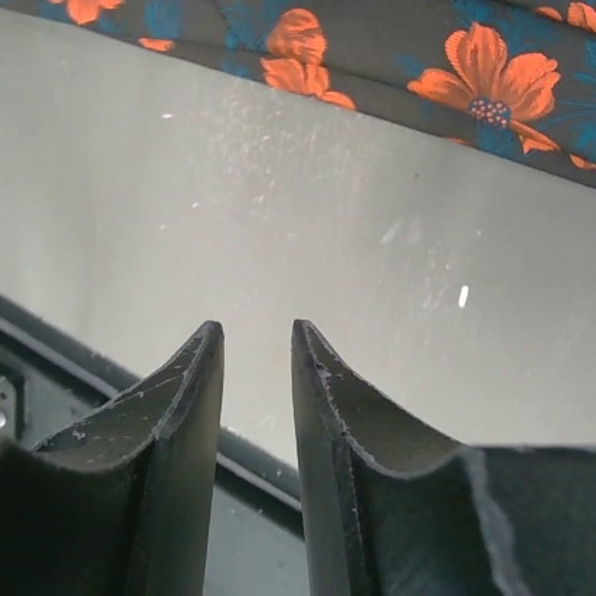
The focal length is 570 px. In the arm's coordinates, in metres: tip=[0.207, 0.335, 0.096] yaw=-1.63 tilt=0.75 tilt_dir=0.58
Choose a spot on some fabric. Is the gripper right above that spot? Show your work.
Fabric: at (595, 88)
Where the gripper would land: (364, 252)
Offset right in the image ≈ 0.070 m
Offset up in the image ≈ 0.063 m
Image right, in the arm's axes = (cos(yaw), sin(yaw)) = (cos(-1.63), sin(-1.63)) = (-0.059, -0.998)
Image up, in the arm's axes = (-sin(yaw), cos(yaw)) = (0.998, -0.059)
Move = offset right × image right + offset up × image up = 0.070 × (-0.059, -0.998) + 0.063 × (0.998, -0.059) = (0.059, -0.074) m
Goal = tip + move = (0.207, 0.335) + (0.059, -0.074) = (0.266, 0.261) m
Distance to move = √(0.059² + (-0.074)²) = 0.095 m
Lined up (within 0.02 m)? 0.095 ≥ 0.02, so no
